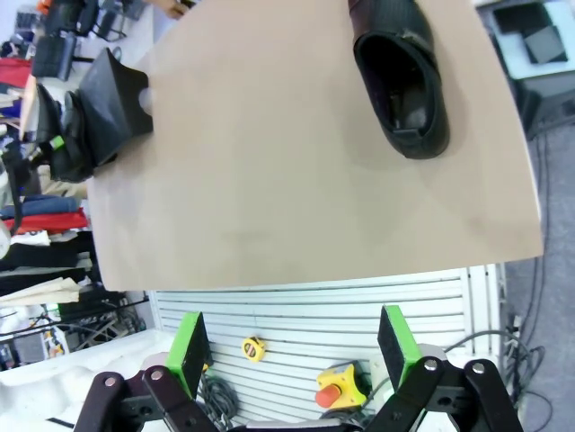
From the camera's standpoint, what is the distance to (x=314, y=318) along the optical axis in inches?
25.86

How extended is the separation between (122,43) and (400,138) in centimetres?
337.8

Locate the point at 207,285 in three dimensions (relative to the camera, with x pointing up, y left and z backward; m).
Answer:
(-0.125, 0.161, -0.637)

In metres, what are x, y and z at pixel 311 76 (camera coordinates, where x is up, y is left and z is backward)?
(0.213, -0.035, -0.440)

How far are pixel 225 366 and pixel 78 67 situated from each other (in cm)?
355.5

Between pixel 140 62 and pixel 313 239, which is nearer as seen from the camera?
pixel 313 239

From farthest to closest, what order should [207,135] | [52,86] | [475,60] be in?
1. [52,86]
2. [207,135]
3. [475,60]

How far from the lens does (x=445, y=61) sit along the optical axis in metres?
0.325

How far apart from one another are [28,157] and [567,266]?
65.05 inches

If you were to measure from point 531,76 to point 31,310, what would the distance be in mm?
3487

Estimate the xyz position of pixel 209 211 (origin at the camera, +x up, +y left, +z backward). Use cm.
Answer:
(2.2, 14.5, -60.3)

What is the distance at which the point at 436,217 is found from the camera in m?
0.362

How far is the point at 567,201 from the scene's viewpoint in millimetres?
854

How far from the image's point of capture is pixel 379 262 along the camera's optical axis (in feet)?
1.357

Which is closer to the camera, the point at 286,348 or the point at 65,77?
the point at 286,348

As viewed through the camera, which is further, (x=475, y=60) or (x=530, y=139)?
(x=530, y=139)

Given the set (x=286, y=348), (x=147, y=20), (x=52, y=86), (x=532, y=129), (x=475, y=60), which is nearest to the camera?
(x=475, y=60)

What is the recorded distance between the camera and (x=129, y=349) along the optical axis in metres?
1.789

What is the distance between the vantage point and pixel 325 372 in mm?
604

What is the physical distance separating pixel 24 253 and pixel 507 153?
204.3 centimetres

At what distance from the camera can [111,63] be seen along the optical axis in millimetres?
620

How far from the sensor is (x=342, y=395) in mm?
551

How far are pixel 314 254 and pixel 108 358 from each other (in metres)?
1.798
